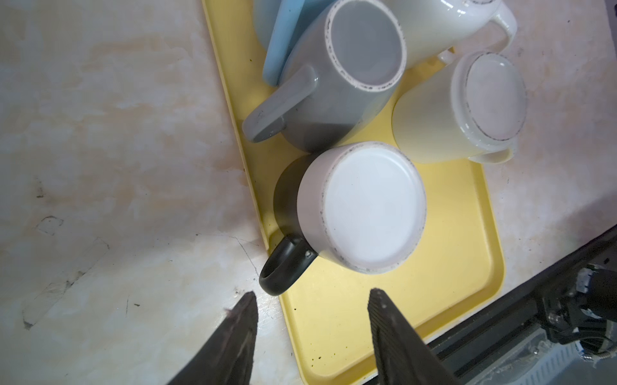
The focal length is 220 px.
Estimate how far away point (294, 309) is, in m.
0.203
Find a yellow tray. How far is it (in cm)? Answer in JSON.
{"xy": [451, 277], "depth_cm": 25.8}
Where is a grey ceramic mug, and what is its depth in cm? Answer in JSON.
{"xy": [345, 63], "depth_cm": 11.6}
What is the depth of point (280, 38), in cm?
14.8
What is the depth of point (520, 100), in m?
0.186
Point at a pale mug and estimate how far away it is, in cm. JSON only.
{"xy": [457, 116], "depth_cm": 17.2}
